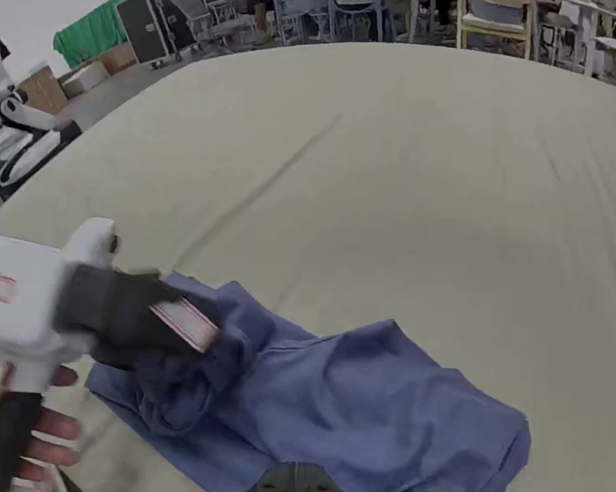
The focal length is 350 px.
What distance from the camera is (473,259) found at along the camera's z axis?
355mm

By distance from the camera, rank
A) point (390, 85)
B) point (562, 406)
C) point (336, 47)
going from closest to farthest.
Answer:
1. point (562, 406)
2. point (390, 85)
3. point (336, 47)

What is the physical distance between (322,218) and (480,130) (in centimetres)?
36.7

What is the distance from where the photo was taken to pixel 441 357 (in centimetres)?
27.7

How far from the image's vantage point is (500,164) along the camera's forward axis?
1.587 ft

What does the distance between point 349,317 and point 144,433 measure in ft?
0.732

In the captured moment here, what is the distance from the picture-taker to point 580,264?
1.079ft

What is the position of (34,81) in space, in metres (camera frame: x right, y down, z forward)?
(-4.770, -3.330, 4.681)

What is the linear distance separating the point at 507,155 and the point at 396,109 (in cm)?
24.7

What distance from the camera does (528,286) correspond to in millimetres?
318

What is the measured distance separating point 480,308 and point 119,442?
374 millimetres

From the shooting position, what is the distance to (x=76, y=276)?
0.632 ft

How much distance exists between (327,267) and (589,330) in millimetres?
287

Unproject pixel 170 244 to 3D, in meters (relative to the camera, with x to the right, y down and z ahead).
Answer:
(-0.190, -0.007, 0.463)

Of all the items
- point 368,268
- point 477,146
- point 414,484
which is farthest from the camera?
point 477,146

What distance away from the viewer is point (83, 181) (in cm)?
75.4

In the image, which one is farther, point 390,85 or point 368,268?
point 390,85

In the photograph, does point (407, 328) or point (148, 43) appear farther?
point (148, 43)

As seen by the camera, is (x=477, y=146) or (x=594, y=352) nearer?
(x=594, y=352)

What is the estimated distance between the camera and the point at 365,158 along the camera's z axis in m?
0.535

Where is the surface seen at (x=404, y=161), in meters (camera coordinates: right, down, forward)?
(0.145, -0.132, 0.514)

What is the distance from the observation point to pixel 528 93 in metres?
0.714

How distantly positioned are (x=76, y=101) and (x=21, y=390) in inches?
282.04
